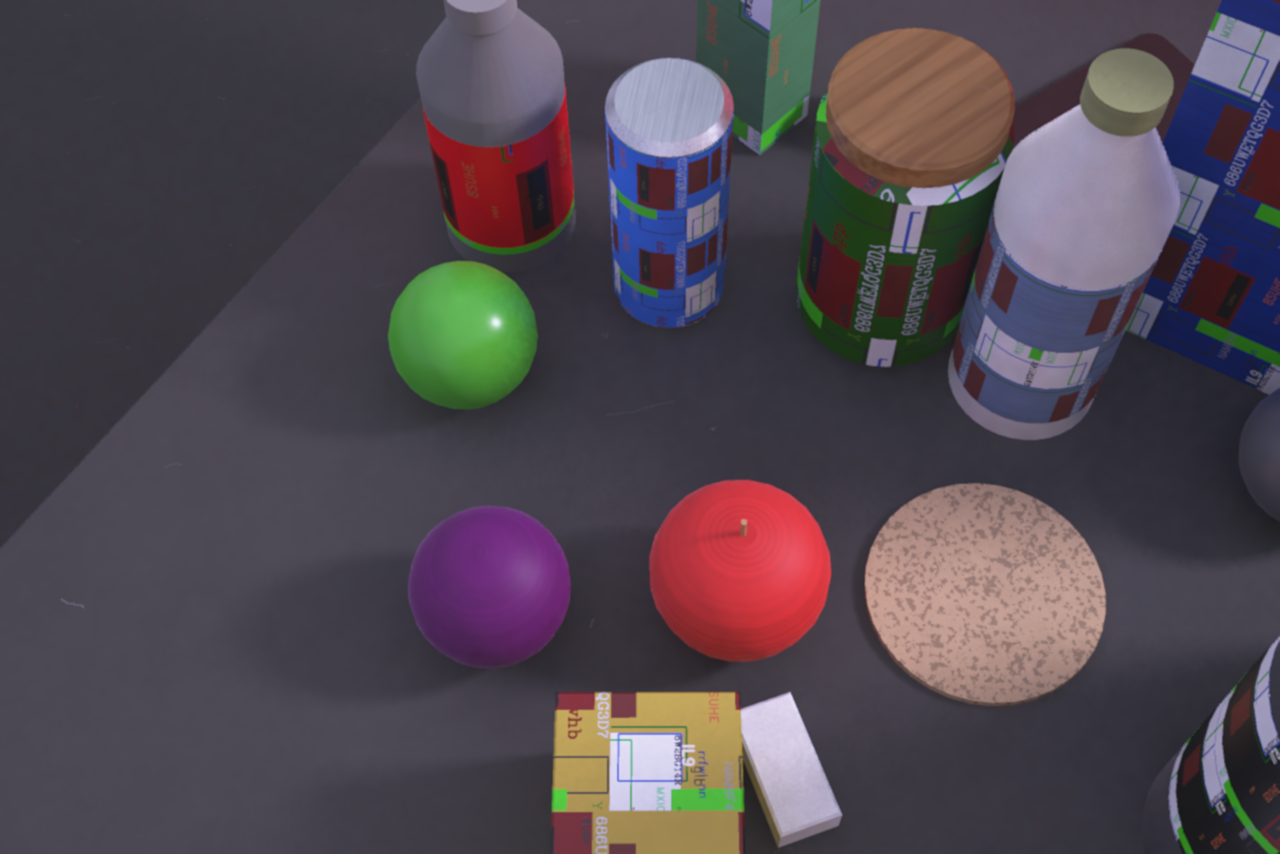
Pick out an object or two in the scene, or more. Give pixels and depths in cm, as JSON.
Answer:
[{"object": "coaster", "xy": [984, 594], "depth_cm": 68.0}]

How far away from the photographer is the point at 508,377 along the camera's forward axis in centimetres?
69.9

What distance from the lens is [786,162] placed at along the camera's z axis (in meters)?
0.804

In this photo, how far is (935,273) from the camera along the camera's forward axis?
67.4 cm

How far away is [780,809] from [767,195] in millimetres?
317

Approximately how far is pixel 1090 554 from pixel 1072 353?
93 mm

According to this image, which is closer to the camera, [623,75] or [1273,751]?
[1273,751]

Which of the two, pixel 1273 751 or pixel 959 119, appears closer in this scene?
pixel 1273 751

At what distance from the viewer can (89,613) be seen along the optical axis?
0.687m

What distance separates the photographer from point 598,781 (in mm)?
575

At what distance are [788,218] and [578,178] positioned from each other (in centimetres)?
10.8

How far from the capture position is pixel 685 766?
0.577 meters

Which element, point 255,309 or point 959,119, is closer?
point 959,119

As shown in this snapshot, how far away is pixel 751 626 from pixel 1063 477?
0.180m

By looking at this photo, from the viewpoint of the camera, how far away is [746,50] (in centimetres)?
75.3

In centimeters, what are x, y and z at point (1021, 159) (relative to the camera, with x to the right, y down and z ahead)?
(14.7, -10.3, 61.2)

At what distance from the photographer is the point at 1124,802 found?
25.16 inches

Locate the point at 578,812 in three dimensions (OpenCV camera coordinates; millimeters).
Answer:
(-22, 138, 569)
